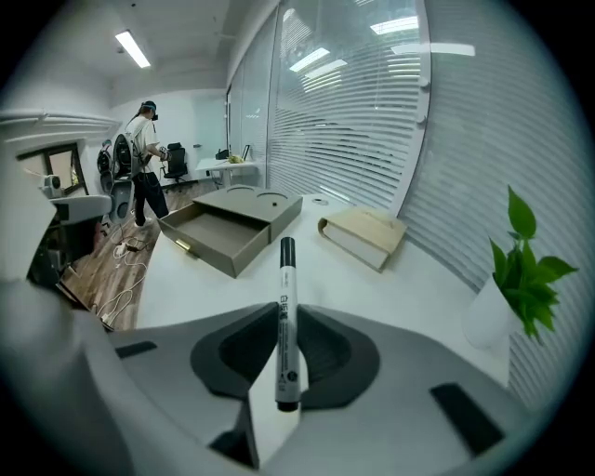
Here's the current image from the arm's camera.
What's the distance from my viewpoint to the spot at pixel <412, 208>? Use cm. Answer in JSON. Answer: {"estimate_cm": 33.5}
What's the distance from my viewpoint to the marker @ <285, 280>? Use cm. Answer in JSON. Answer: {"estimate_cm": 12.7}
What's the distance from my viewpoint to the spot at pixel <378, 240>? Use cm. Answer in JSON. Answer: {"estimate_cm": 24.3}
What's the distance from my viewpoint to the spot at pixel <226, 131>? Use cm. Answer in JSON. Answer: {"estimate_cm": 266.5}
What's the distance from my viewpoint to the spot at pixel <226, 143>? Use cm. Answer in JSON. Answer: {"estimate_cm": 279.7}
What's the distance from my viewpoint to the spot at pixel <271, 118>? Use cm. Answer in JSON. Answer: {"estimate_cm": 91.5}
